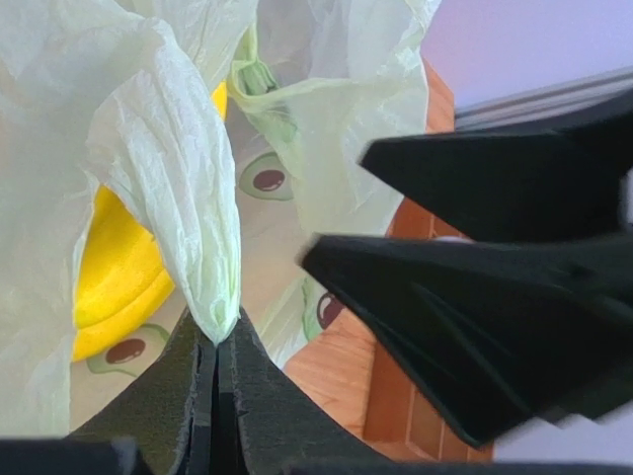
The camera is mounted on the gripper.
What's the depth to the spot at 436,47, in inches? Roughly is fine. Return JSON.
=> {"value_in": 38}
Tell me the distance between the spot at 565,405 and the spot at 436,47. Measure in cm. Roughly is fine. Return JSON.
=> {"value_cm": 85}
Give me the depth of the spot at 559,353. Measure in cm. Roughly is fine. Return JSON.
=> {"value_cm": 19}
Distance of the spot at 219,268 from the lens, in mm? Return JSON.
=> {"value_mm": 127}
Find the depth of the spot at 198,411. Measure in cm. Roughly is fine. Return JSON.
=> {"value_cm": 9}
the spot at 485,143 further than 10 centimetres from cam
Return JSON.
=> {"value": true}
